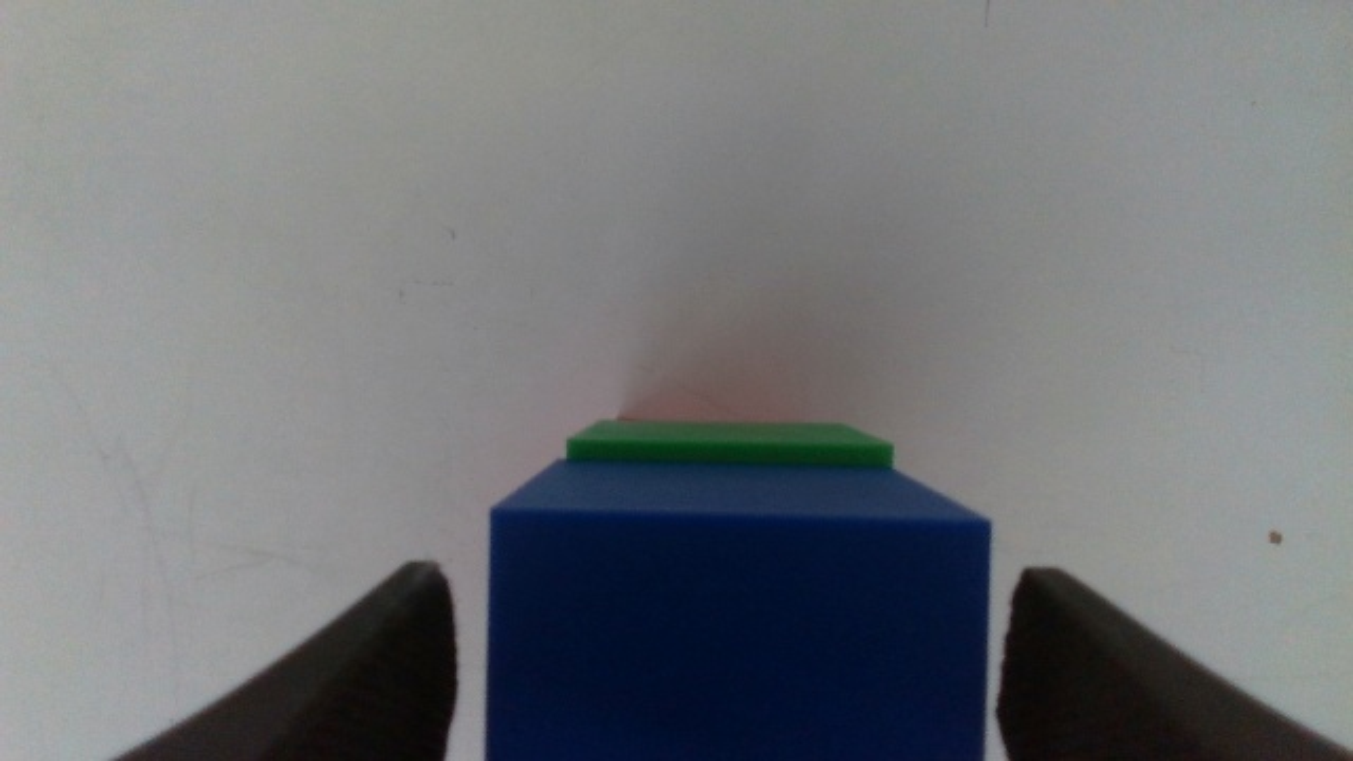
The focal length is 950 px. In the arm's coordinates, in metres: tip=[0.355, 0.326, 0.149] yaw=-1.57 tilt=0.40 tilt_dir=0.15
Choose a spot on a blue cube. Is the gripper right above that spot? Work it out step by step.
Blue cube: pixel (738, 614)
Where the gripper would land: (730, 633)
Gap right in the picture ≈ 0.002 m
Gap up in the picture ≈ 0.003 m
Picture right, in the arm's axes = (cos(yaw), sin(yaw)) = (cos(-1.57), sin(-1.57)) = (0.001, -1.000)
Picture up, in the arm's axes = (-sin(yaw), cos(yaw)) = (1.000, 0.001)
Move = gap right × picture right + gap up × picture up = 0.002 × (0.001, -1.000) + 0.003 × (1.000, 0.001) = (0.003, -0.002) m
Goal = tip + move = (0.355, 0.326) + (0.003, -0.002) = (0.358, 0.324) m
Length of the move = √(0.003² + (-0.002)²) = 0.004 m
Lined up (within 0.02 m)? 0.004 < 0.02, so yes
